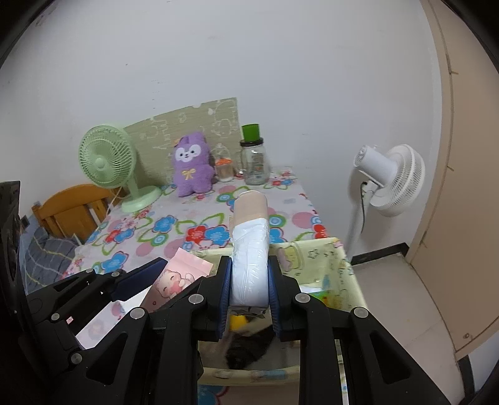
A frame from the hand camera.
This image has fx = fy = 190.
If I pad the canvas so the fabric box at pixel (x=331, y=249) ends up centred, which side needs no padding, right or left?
left
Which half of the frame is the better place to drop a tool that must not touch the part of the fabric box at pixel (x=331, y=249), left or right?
left
